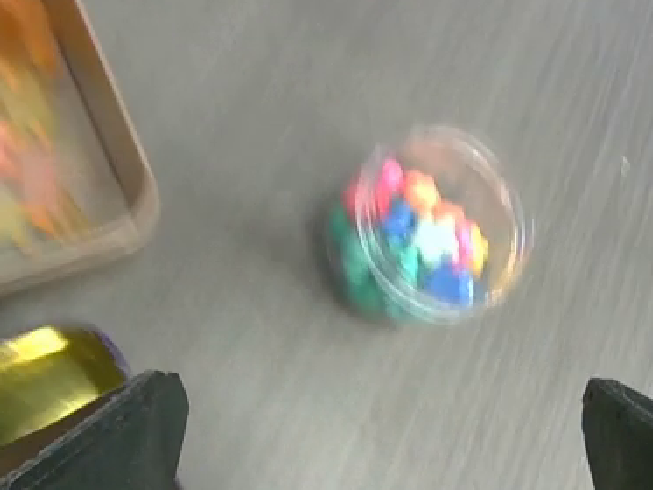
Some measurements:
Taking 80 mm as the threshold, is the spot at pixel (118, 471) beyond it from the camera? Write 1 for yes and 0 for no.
1

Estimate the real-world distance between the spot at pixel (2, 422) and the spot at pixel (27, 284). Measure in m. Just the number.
0.05

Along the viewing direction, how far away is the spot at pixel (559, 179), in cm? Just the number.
40

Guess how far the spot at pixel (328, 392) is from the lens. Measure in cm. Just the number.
31

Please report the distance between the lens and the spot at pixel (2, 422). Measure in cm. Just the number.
25

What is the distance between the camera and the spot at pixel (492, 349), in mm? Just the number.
352

